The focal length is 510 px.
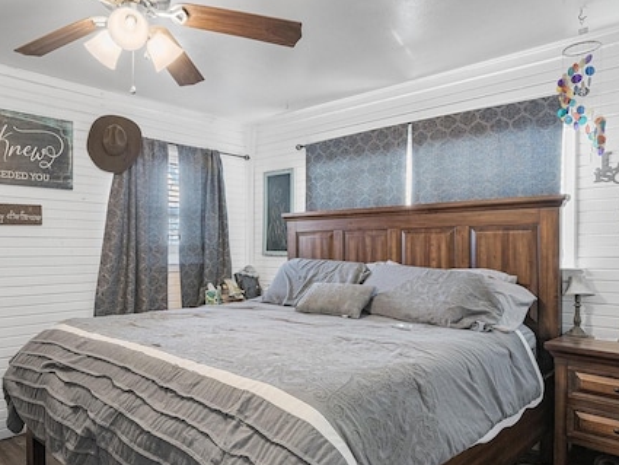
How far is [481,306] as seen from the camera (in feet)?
9.37

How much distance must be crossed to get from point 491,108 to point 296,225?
1.77 m

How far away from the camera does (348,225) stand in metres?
4.11

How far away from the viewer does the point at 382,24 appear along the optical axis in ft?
9.61

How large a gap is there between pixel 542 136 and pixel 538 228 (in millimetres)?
616

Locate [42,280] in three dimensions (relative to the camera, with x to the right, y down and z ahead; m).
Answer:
(-1.93, 0.35, 3.49)

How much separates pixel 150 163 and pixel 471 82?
2.52 meters

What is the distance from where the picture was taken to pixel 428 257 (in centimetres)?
366

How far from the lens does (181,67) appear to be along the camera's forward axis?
243 centimetres

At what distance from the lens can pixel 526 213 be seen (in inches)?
129

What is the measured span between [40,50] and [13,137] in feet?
4.38

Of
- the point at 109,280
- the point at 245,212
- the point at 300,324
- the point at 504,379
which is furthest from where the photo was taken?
the point at 245,212

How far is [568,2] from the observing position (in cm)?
278

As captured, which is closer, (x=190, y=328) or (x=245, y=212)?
(x=190, y=328)

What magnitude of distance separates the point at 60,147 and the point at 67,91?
1.45ft

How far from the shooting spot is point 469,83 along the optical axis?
3.72m

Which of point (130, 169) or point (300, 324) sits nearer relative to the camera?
point (300, 324)

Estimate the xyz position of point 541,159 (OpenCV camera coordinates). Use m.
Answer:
(1.44, -0.45, 3.41)

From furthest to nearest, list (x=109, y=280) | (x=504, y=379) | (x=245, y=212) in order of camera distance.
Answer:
(x=245, y=212), (x=109, y=280), (x=504, y=379)

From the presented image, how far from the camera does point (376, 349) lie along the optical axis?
220cm

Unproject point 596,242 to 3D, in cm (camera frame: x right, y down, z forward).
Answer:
(166, 6, 318)

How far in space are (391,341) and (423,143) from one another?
2015 millimetres

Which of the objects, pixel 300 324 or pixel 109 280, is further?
pixel 109 280
